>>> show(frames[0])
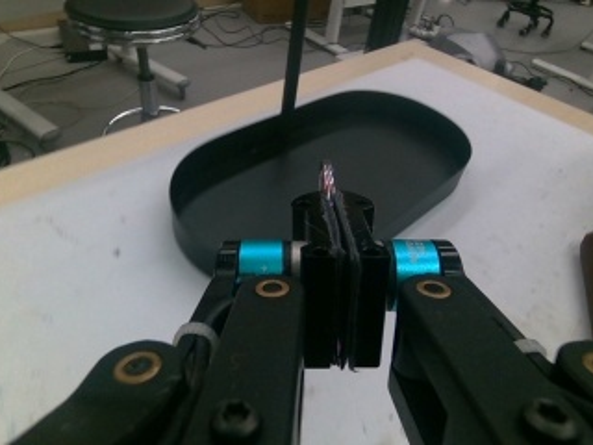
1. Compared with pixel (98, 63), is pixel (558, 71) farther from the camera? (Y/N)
Y.
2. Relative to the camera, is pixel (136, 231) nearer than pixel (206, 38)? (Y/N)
Y.
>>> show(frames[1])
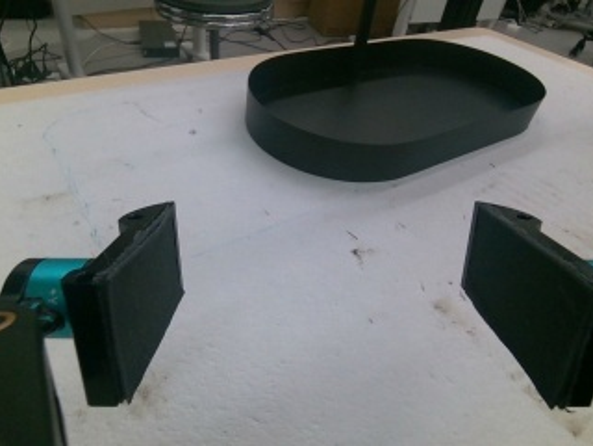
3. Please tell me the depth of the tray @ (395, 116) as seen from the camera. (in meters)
0.36
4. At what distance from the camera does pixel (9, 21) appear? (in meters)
1.98
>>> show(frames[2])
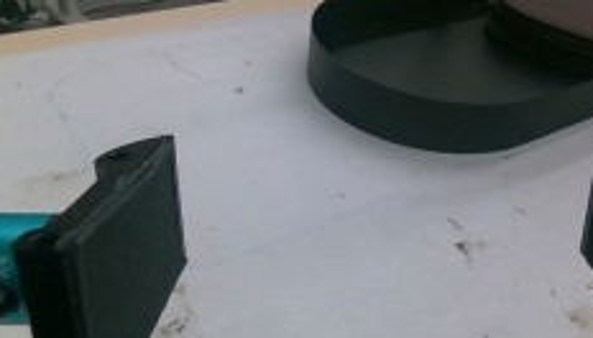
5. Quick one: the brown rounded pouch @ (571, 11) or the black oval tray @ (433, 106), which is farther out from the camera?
brown rounded pouch
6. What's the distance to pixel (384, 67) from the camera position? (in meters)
0.35
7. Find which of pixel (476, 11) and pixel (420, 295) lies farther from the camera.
pixel (476, 11)
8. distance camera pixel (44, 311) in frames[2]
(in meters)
0.07
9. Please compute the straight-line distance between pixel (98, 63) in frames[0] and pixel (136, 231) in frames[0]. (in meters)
1.88
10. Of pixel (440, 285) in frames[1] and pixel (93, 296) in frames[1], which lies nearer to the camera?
pixel (93, 296) in frames[1]
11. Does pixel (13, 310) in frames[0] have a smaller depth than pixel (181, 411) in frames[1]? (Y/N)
N.
